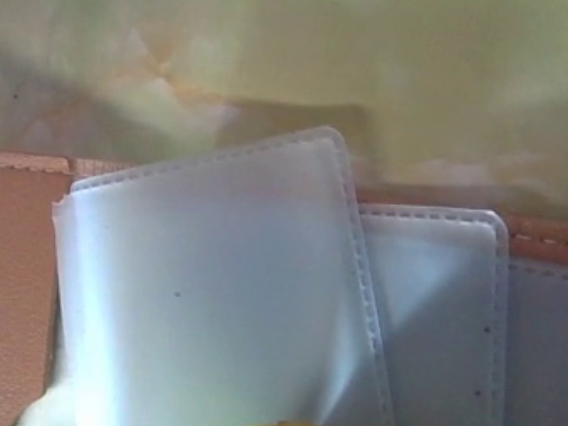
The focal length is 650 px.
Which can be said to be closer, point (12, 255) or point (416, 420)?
point (416, 420)

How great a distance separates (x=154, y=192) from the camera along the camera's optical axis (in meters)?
0.104

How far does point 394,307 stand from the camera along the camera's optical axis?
8.8 centimetres

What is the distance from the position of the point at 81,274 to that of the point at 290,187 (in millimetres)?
42

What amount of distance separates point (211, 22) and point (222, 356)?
55 millimetres

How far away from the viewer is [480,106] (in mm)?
84

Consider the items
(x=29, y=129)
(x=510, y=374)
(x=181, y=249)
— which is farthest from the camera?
(x=29, y=129)

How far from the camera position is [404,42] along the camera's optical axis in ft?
0.295

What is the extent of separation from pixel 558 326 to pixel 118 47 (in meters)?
0.089

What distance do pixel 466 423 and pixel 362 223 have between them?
0.094 ft

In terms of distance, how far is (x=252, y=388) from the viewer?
97 mm

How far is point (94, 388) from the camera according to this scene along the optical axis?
0.364 feet

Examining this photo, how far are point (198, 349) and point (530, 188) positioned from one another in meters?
0.053

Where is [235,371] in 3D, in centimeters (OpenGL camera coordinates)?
(-0.7, -2.4, -9.8)

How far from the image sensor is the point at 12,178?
0.379 feet

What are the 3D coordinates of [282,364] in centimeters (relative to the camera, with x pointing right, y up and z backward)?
(0.0, -2.2, -9.5)

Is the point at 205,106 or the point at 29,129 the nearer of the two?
the point at 205,106

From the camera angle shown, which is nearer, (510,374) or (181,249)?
(510,374)

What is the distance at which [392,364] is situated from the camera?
8.8 cm

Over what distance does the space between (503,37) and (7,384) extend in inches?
4.00

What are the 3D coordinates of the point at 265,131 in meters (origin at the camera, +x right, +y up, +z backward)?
(-0.003, 0.013, -0.103)

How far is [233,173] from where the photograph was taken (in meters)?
0.097

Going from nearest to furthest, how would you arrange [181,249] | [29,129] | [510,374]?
[510,374], [181,249], [29,129]
